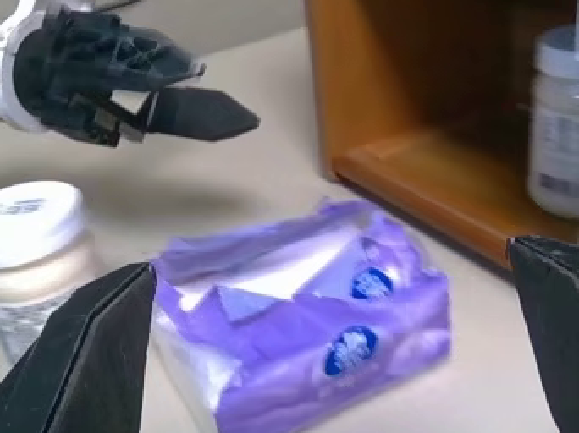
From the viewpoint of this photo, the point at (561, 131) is 35.2 centimetres away.
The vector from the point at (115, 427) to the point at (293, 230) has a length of 23.1 centimetres.
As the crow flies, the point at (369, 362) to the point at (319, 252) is 5.5 centimetres.
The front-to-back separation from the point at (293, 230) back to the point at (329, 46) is 12.5 centimetres.
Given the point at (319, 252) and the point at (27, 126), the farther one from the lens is the point at (27, 126).
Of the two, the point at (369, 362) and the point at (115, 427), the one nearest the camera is the point at (115, 427).
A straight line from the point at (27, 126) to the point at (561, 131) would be 28.2 centimetres long.
